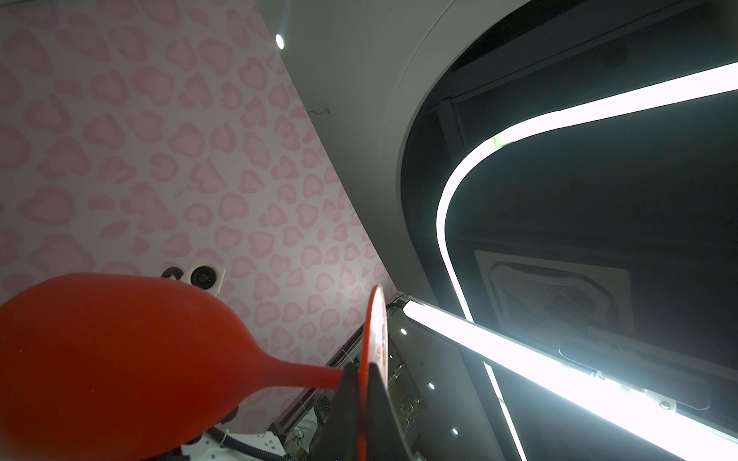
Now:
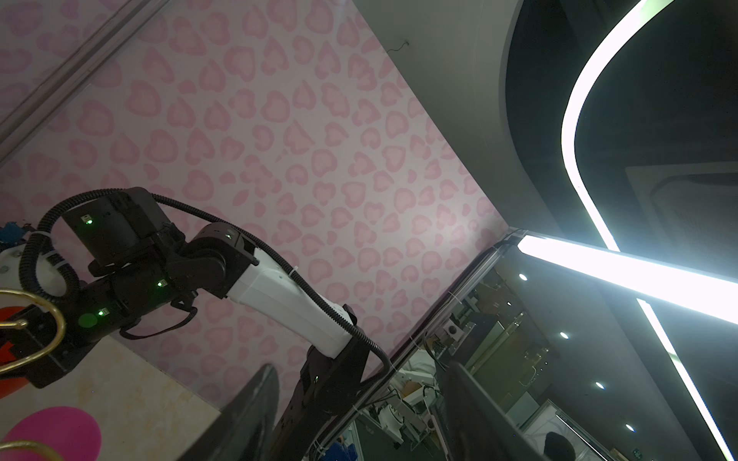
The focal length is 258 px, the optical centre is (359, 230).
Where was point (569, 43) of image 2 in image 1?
[444, 152]
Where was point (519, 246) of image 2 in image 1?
[404, 309]
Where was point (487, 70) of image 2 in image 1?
[389, 154]
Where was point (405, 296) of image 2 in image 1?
[299, 354]
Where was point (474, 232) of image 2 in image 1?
[369, 293]
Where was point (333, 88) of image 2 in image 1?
[256, 139]
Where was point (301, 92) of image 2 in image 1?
[222, 133]
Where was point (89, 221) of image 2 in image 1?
moved
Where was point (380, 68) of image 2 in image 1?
[305, 134]
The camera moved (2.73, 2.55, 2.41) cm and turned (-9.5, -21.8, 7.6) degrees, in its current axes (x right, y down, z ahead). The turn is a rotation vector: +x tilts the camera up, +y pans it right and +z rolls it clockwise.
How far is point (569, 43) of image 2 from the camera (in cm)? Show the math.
Match in image 1: (444, 152)
Lens distortion: small, but non-square pixels can throw off triangulation
Estimated depth ≈ 176.1 cm
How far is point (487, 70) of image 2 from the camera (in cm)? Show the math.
Match in image 1: (389, 154)
Lens distortion: small, but non-square pixels can throw off triangulation
Estimated depth ≈ 185.6 cm
